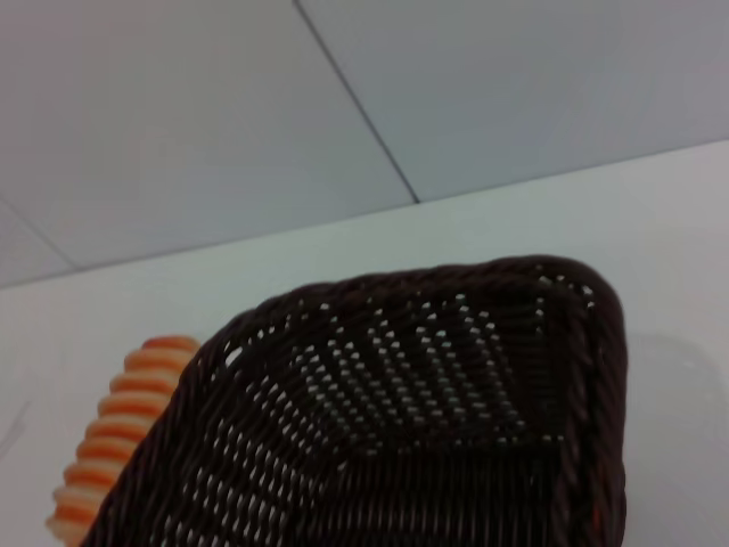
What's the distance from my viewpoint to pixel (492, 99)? Close to 40.5cm.
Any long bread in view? yes
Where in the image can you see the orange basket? I don't see an orange basket.
